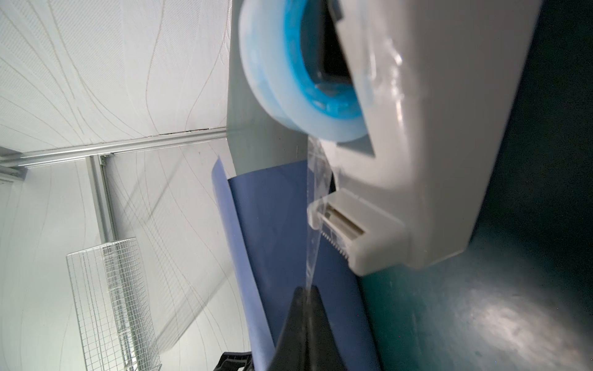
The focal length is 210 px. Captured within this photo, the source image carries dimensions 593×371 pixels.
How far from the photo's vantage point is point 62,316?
1.806ft

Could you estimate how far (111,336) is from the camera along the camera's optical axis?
568 millimetres

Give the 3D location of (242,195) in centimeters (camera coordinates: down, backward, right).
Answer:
(0.9, -12.7, -3.8)

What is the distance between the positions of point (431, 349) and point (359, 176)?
0.093 meters

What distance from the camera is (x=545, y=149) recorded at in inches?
2.11

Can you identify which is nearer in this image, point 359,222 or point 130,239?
point 359,222

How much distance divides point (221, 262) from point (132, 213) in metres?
0.313

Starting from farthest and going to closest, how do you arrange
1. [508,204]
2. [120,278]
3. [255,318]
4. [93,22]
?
1. [120,278]
2. [93,22]
3. [255,318]
4. [508,204]

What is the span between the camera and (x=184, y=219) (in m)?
0.700

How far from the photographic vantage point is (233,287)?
0.717 metres

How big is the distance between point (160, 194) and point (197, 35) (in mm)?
513

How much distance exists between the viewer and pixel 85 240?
594mm

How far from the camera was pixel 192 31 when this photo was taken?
36.7cm

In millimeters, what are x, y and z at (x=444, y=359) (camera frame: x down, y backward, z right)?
(79, -96, 64)

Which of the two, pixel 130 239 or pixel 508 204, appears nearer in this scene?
pixel 508 204

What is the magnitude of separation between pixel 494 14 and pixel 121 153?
2.917 ft

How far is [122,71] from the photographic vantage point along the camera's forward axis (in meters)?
0.403
